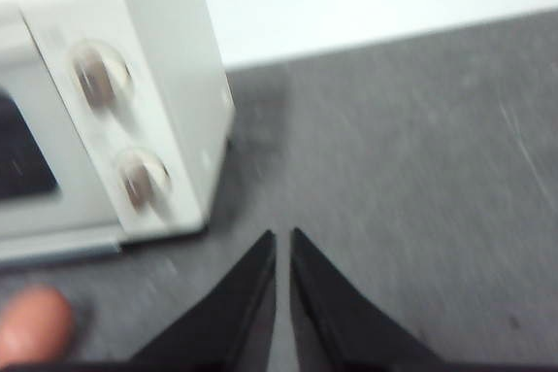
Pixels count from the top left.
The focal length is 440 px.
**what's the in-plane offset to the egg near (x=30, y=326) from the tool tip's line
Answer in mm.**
left by 159 millimetres, then down by 140 millimetres

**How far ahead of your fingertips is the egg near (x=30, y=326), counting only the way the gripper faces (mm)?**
roughly 112 millimetres

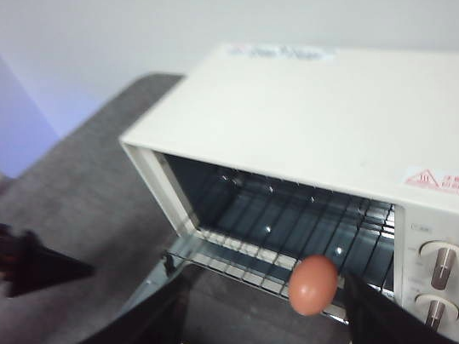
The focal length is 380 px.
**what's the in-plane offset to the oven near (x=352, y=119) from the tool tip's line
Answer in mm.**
right by 78 millimetres, then up by 10 millimetres

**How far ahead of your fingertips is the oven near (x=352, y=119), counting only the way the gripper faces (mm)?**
roughly 242 millimetres

